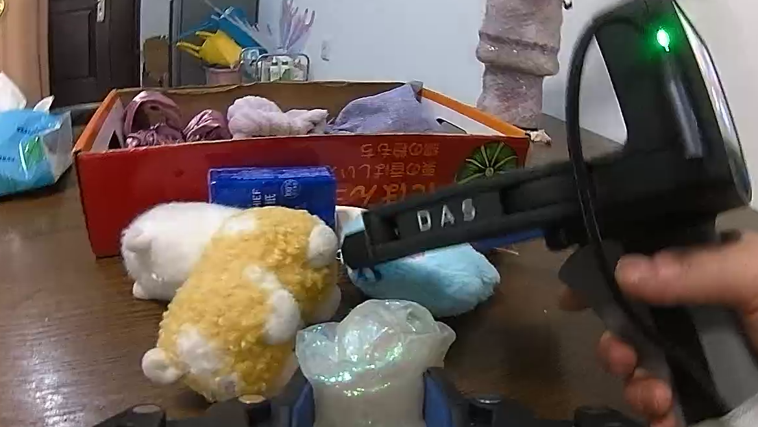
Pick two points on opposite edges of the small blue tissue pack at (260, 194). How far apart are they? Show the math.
Real span ~ 7.3 cm
Edge pixels: (209, 193), (335, 197)
Span in pixels = sqrt((335 - 209)**2 + (197 - 193)**2) = 126 px
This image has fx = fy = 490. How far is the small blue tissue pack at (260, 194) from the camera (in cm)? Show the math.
Distance from the camera = focal length * real span / span in pixels = 490 * 7.3 / 126 = 28.4 cm
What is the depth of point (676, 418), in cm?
13.8
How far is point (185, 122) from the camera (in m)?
0.447
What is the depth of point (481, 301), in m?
0.253
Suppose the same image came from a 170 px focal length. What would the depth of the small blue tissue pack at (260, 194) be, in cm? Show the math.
Distance from the camera = focal length * real span / span in pixels = 170 * 7.3 / 126 = 9.8 cm
